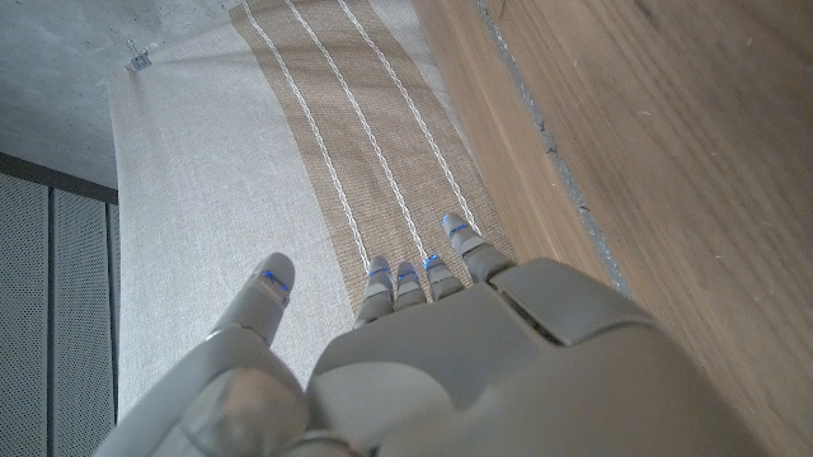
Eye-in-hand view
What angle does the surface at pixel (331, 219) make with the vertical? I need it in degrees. 0
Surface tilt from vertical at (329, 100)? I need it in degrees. 3
